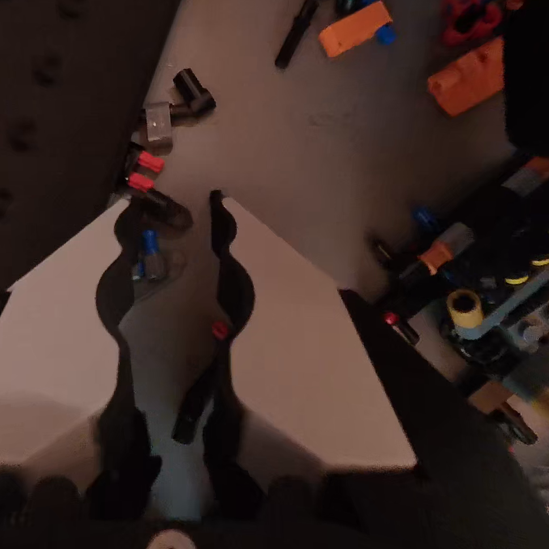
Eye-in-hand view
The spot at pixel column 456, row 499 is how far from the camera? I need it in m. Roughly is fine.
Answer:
0.07 meters
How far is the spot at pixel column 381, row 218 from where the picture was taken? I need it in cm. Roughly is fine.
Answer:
16 centimeters
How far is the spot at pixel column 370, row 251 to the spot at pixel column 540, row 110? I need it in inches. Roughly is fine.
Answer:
3 inches
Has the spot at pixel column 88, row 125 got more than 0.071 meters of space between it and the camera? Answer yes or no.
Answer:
Yes
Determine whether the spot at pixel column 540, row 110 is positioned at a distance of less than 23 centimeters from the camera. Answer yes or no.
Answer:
Yes
